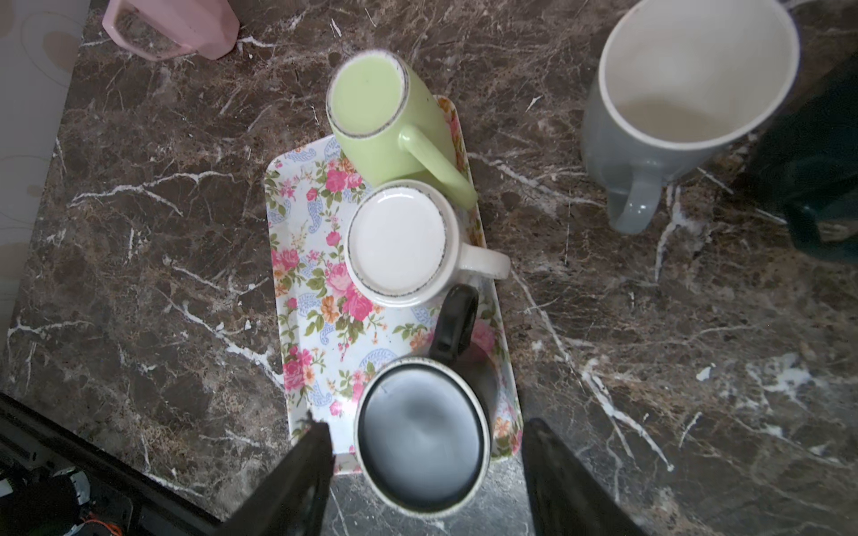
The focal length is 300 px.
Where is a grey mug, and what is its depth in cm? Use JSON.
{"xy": [687, 93], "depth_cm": 19.2}
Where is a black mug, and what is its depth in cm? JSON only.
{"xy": [422, 441], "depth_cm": 16.6}
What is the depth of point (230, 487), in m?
0.31
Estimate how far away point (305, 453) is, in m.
0.08
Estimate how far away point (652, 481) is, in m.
0.21
